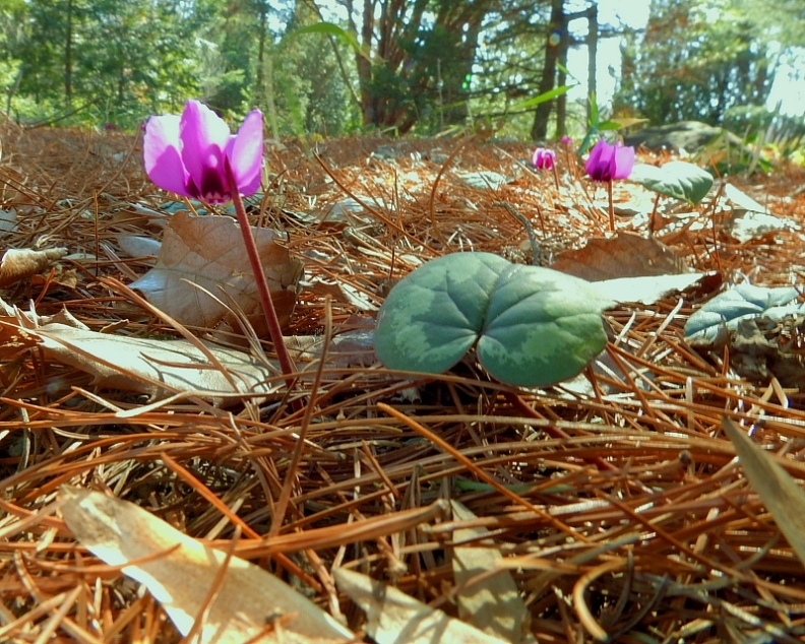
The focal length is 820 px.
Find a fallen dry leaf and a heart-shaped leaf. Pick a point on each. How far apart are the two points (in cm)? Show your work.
Fallen dry leaf: pixel (155, 363), depth: about 17.3 cm
Heart-shaped leaf: pixel (491, 320), depth: about 16.0 cm
Difference in the image plane: about 7.0 cm
Depth difference = 17.3 - 16.0 = 1.3 cm
Total distance = sqrt(difference in the image plane^2 + depth difference^2) = sqrt(7.0^2 + 1.3^2) = 7.1 cm
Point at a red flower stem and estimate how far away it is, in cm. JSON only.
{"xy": [260, 281], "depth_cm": 16.9}
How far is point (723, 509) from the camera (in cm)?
13.3
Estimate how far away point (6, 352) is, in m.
0.176
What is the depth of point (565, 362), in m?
0.146
